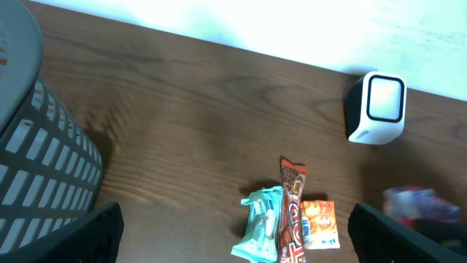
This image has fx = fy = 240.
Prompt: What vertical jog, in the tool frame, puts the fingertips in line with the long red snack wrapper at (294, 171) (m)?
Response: Down: 0.185 m.

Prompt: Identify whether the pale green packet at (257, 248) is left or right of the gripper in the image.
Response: Right.

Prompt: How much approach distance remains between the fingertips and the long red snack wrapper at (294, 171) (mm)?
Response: 290 mm.

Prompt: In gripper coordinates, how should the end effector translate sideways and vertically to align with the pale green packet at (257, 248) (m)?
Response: Right: 0.033 m, then down: 0.236 m.

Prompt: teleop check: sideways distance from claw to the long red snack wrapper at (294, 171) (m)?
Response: Right: 0.109 m.

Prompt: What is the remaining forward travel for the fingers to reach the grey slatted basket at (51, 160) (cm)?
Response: 12.0 cm.

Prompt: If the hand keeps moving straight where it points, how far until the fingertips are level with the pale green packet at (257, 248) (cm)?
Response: 16.8 cm.

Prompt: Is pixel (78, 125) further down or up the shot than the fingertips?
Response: Up.

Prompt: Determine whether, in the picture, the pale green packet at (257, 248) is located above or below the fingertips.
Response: Below.

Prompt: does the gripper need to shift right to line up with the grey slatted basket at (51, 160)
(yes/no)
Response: No.

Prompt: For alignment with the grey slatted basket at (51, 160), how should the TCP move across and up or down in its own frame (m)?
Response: Left: 0.177 m, then down: 0.052 m.

